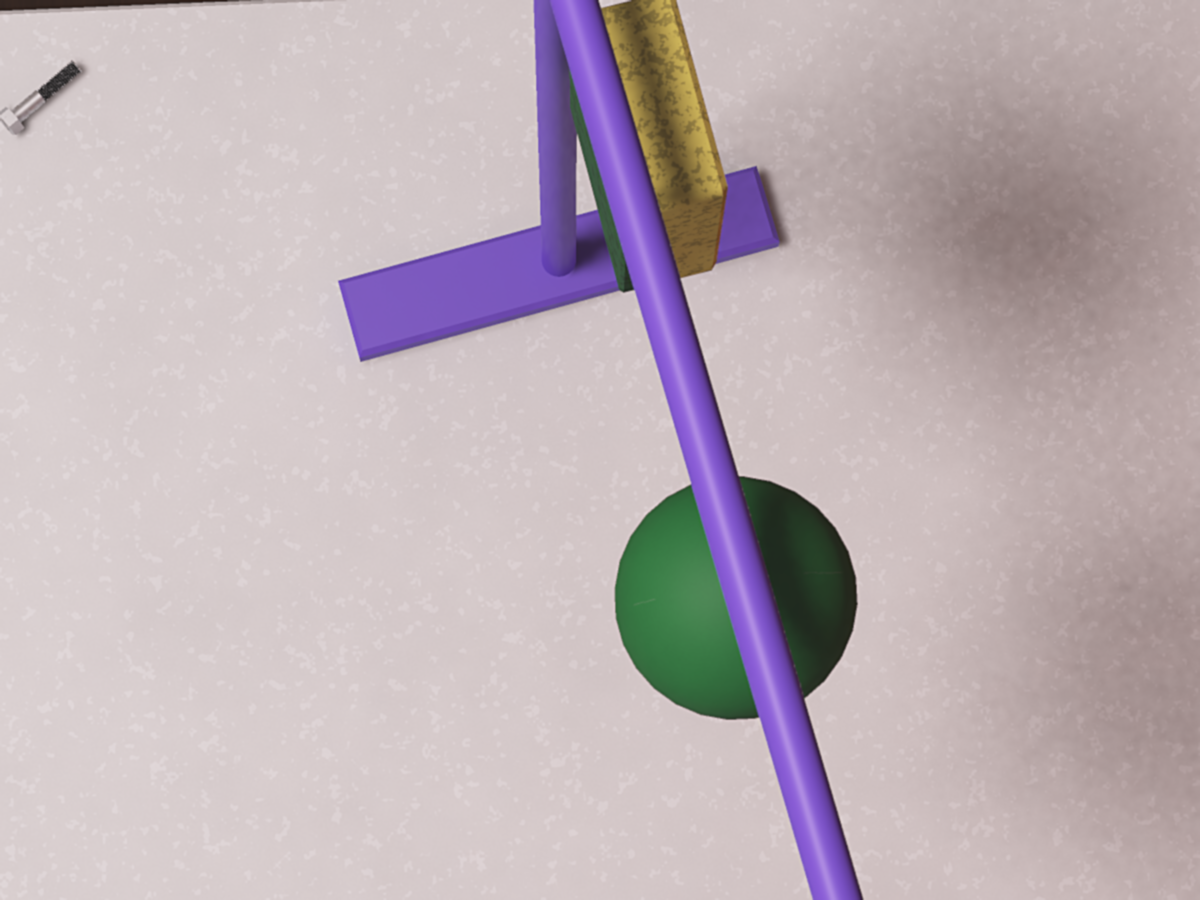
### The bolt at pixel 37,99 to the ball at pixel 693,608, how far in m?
Approximately 0.49 metres

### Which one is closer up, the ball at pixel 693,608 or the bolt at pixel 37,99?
The ball

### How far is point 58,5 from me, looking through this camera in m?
Approximately 2.11 metres

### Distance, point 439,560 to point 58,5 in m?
Approximately 0.80 metres

